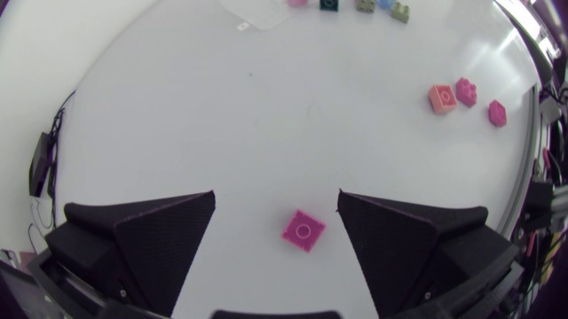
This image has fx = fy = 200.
- Say the depth of the spot at pixel (244, 252). Spell it out.
- nineteen centimetres
- Say the depth of the spot at pixel (230, 260). Spell it out.
- nineteen centimetres
- Say the depth of the spot at pixel (226, 245). Spell it out.
- twenty centimetres
- Say the depth of the spot at pixel (436, 78). Spell it out.
- twenty-one centimetres
